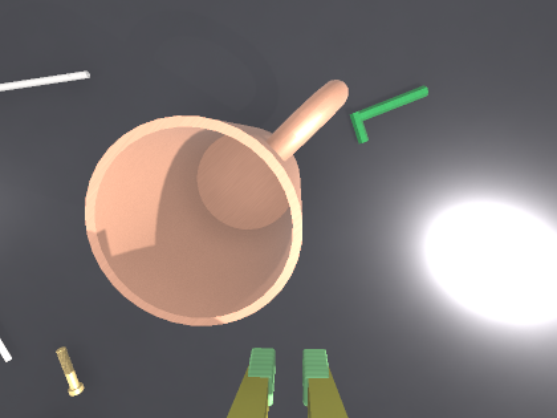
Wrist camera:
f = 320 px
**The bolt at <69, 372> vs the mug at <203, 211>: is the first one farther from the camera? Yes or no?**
yes

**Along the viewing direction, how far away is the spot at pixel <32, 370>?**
24.8 centimetres

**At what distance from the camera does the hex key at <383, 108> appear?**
18.7 centimetres

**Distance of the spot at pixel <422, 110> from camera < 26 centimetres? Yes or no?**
yes

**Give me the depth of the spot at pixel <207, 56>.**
19.2 centimetres

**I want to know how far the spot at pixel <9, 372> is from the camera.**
25.0 centimetres

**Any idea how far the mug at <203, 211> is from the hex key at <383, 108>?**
12.3 centimetres

